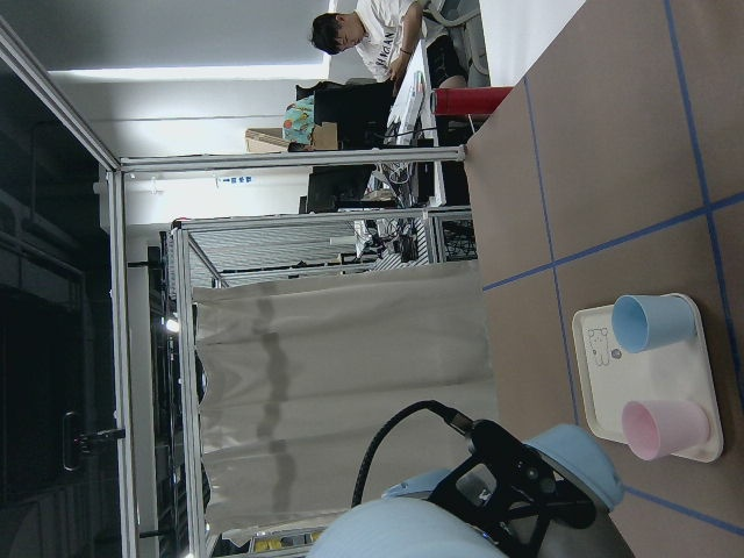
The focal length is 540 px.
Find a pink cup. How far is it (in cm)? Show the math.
Pixel: (659, 429)
Endpoints: (664, 399), (667, 454)
Span in the image = √((667 − 664)² + (454 − 399)²) = 55 px
True span ≈ 6.9 cm
Distance = focal length × true span / span in the image = 540 × 6.9 / 55 = 67.7 cm
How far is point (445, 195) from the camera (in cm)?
211.1
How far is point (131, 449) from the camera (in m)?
1.234
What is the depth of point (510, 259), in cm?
126.3
